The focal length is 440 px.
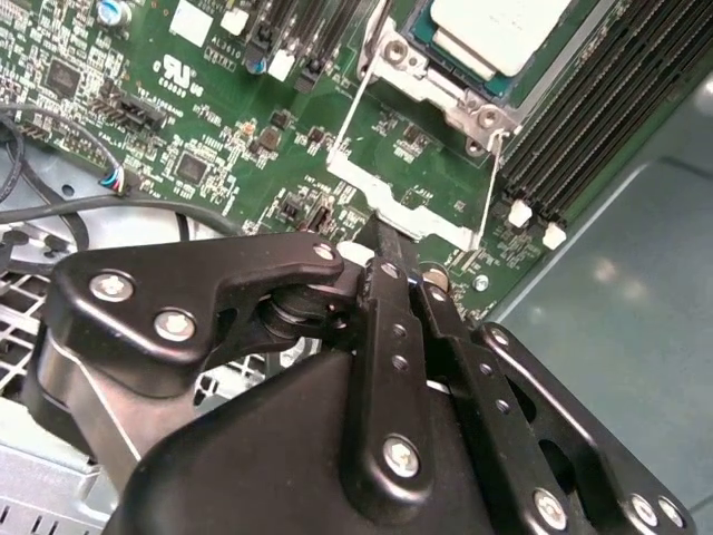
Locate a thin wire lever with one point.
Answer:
(352, 113)

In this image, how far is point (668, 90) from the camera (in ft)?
0.604

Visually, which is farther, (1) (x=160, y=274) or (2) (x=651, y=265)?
(2) (x=651, y=265)

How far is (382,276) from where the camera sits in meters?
0.119

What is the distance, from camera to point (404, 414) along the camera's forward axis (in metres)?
0.070

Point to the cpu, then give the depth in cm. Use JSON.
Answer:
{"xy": [501, 28], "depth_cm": 16.6}

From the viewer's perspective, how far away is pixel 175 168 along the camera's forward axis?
0.197 meters

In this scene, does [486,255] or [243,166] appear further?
[486,255]

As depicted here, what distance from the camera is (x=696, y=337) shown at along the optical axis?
140 mm

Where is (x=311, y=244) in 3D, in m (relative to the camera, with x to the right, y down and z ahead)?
(-0.011, -0.005, 0.115)

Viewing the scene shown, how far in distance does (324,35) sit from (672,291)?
159 mm

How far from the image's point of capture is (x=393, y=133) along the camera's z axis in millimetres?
192

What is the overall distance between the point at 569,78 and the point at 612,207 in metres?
0.061

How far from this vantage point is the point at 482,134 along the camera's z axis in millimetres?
188

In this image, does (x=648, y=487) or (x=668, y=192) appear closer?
(x=648, y=487)

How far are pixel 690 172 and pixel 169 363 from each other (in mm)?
197

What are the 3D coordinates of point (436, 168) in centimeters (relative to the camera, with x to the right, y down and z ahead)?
(3.7, -4.4, 19.9)

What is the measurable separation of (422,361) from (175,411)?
4.5cm

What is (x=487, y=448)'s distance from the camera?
2.93 inches
